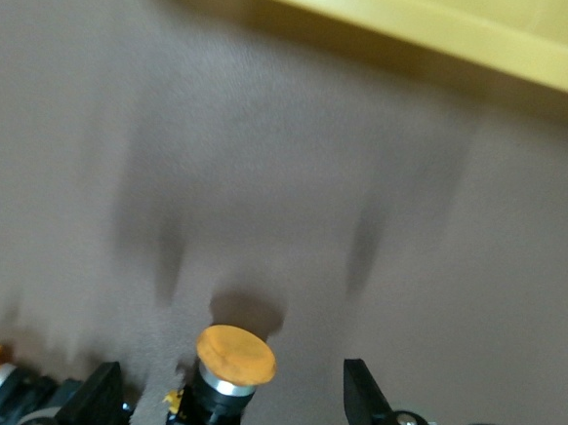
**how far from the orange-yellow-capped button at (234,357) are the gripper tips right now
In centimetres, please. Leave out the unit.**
0.4

